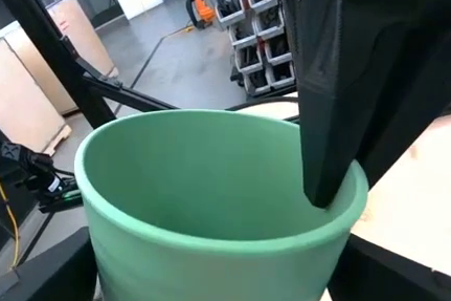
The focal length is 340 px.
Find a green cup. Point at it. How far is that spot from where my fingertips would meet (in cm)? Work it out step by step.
Where the fingertips would meet: pixel (208, 241), depth ≈ 10.9 cm
Green cup: pixel (218, 248), depth ≈ 6.0 cm
Ahead = object depth - fingertip depth = 6.0 - 10.9 = -4.9 cm
Right of the fingertips ≈ -0.3 cm
Down from the fingertips ≈ -0.7 cm
Straight-line distance = √(ahead² + right² + down²) = √((-4.9)² + (-0.3)² + (-0.7)²) = 5.0 cm
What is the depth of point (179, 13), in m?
4.784
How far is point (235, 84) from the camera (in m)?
2.602
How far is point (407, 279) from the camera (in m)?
0.069
